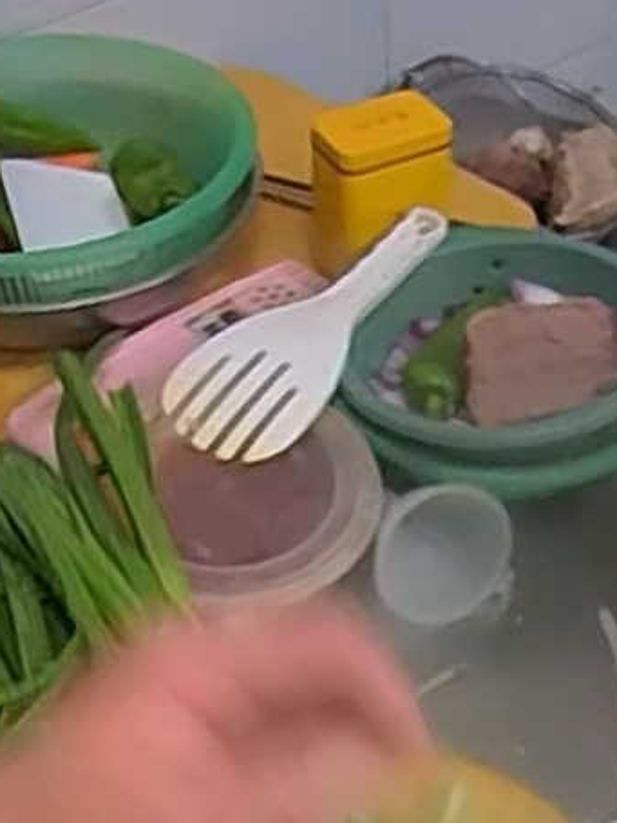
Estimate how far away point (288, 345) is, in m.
0.83
